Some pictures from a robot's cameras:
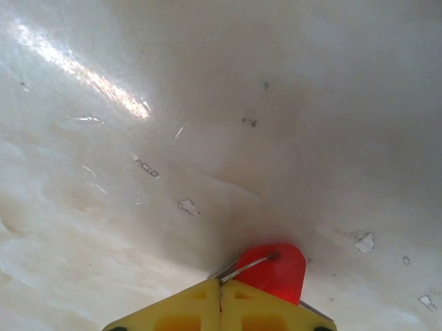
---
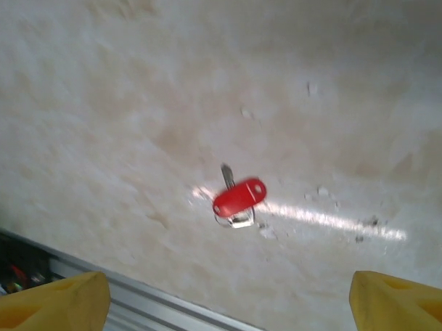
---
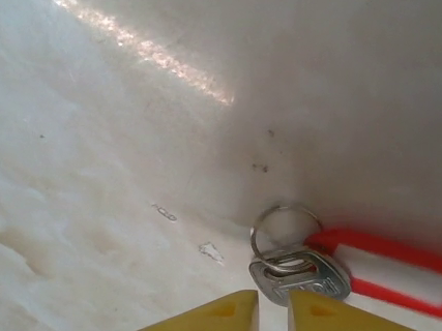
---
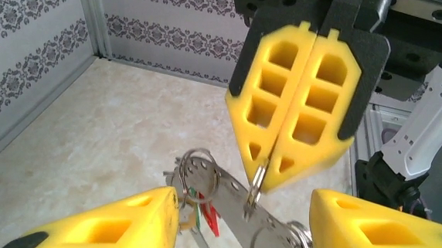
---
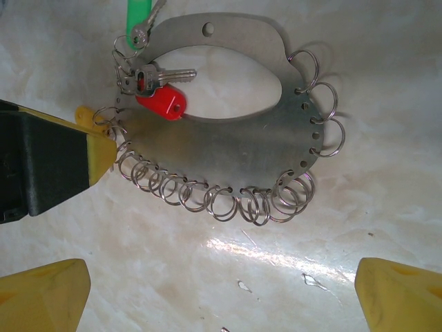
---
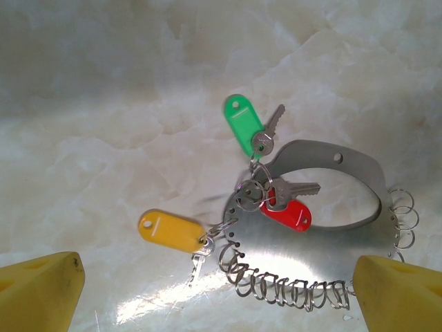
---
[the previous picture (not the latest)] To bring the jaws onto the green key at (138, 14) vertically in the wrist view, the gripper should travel 4 inches up.
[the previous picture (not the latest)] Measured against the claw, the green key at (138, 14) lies left.
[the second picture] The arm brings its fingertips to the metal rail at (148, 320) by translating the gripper 4 inches to the left, 9 inches down and 6 inches forward.
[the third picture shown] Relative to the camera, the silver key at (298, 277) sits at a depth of 4 inches.
